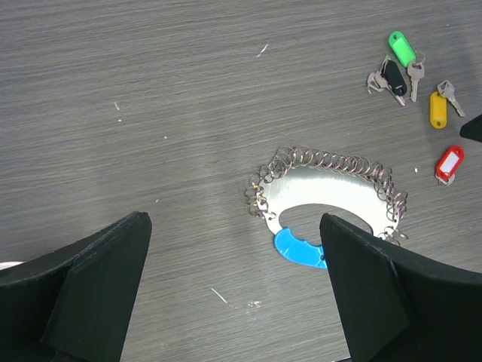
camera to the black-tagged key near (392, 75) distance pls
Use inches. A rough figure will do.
approximately 14 in

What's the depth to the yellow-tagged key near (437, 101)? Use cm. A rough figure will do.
approximately 37 cm

